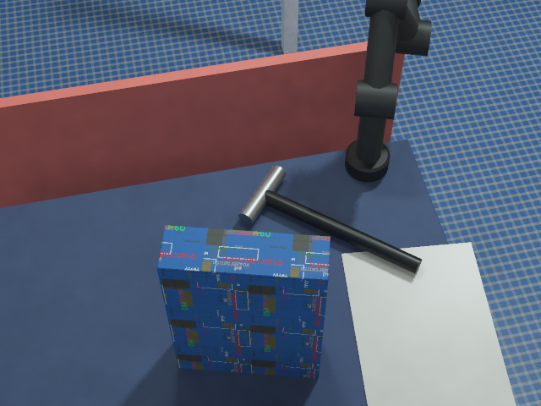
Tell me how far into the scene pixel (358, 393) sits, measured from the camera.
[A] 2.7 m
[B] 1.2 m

[B]

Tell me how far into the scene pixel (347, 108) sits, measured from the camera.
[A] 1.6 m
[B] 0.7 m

[A]

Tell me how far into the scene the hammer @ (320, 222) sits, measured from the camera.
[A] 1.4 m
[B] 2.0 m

[A]

